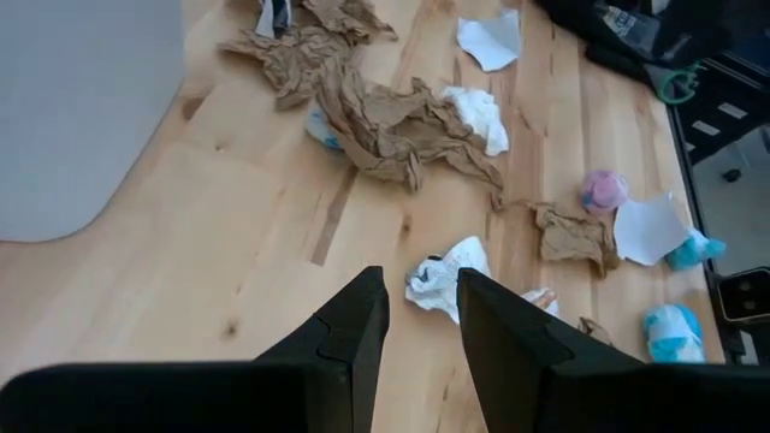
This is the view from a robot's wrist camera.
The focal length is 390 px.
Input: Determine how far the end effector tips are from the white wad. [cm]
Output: approx. 17.6cm
